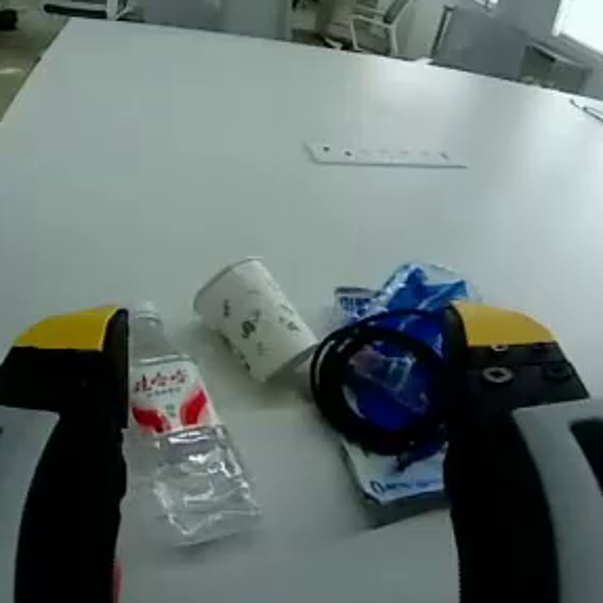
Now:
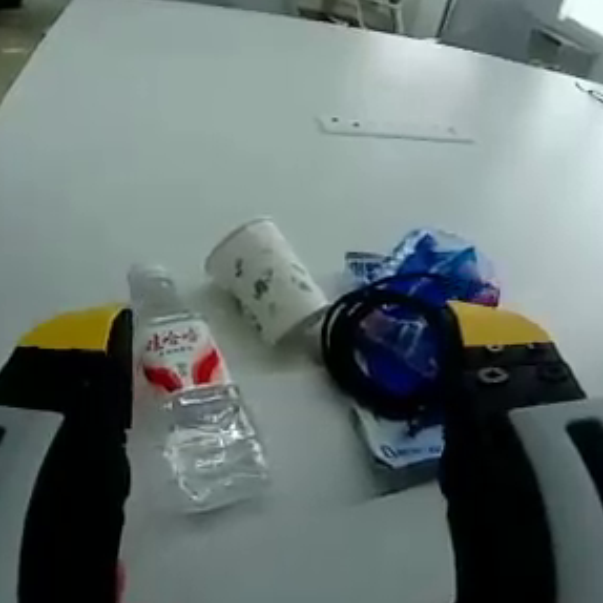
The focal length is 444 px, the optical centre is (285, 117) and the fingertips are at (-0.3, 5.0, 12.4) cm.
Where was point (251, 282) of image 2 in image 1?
[238, 323]
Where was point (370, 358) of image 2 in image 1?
[360, 394]
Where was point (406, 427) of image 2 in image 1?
[395, 462]
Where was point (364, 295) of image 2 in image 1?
[354, 331]
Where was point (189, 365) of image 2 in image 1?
[177, 407]
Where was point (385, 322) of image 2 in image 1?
[374, 359]
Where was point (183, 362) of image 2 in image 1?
[171, 403]
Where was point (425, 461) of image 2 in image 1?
[413, 496]
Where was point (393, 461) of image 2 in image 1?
[382, 496]
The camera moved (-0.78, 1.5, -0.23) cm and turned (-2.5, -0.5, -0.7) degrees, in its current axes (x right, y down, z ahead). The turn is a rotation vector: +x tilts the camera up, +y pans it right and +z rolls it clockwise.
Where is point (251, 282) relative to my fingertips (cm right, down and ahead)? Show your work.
Match in image 1: (238, 323)
Lens distortion: too large to triangulate
Estimated depth: about 29.4 cm
Right of the camera: about -2.4 cm
Down from the camera: about 11.5 cm
From the fingertips = (right, down, depth) - fingertips = (-2.4, 11.5, 29.4) - (-0.3, 5.0, 12.4) = (-2.1, 6.5, 17.0) cm
Is that point where the fingertips would close? no
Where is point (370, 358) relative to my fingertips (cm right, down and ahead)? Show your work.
Match in image 1: (360, 394)
Lens distortion: noticeable, but triangulation still works here
With the camera's turn undone = (360, 394) rotated by (2.5, 0.5, 0.7) degrees = (359, 369)
Shift in x = 359 - 370 = -11 px
Pixels from centre = 359 - 285 = 74 px
Depth = (focal length * move right - pixels from centre * move ahead) / shift = (444 * (-0.78) - 74 * (-0.23)) / (-11) = (-346.32 - (-17.02)) / (-11) = -329.3 / (-11) = 29.9 cm
Right of the camera: about 6.5 cm
Down from the camera: about 18.4 cm
From the fingertips = (right, down, depth) - fingertips = (6.5, 18.4, 29.9) - (-0.3, 5.0, 12.4) = (6.8, 13.4, 17.5) cm
Is that point where the fingertips would close? no
